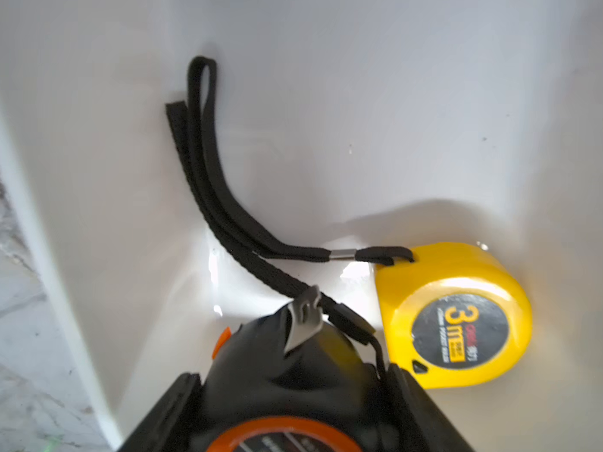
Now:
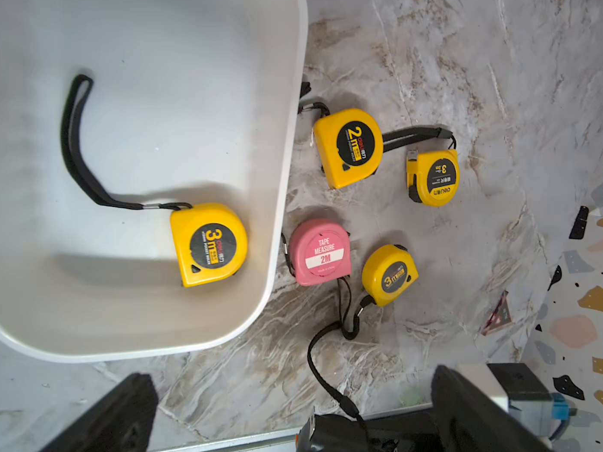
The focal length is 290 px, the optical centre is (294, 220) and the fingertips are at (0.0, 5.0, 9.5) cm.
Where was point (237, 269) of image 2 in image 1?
[504, 372]
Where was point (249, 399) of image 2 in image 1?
out of view
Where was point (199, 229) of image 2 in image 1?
[432, 304]
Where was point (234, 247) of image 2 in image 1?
[502, 337]
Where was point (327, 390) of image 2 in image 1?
out of view
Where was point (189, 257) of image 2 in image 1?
[409, 347]
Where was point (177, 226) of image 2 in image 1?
[389, 295]
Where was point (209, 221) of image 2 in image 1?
[453, 290]
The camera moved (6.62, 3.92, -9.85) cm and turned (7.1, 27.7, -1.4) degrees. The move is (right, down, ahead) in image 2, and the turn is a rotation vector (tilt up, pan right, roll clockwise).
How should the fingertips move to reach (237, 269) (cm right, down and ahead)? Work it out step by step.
In image 1: (504, 372)
Lens distortion: small
Corrected for the turn = (504, 372) rotated by (-7.1, -27.7, 1.4) degrees = (339, 390)
Shift in y = 390 − 269 = 121 px
Pixels from centre = 390 − 220 = 170 px
Depth = (focal length × move down − pixels from centre × move ahead) ÷ shift = (290 × 3.92 − 170 × (-9.85)) ÷ 121 = (1136.8 − (-1674.5)) ÷ 121 = 2811.3 ÷ 121 = 23.2 cm
Right of the camera ≈ -4.5 cm
Down from the camera ≈ 3.7 cm
Offset = (right, down, depth) − fingertips = (-4.5, 3.7, 23.2) − (0.0, 5.0, 9.5) = (-4.5, -1.3, 13.7) cm
Between the fingers? no
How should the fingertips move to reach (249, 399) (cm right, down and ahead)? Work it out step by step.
In image 1: out of view, so can't triangulate
Depth ≈ 31.1 cm
Right of the camera ≈ -4.7 cm
Down from the camera ≈ 17.8 cm
Offset = (right, down, depth) − fingertips = (-4.7, 17.8, 31.1) − (0.0, 5.0, 9.5) = (-4.7, 12.8, 21.6) cm
Between the fingers? no
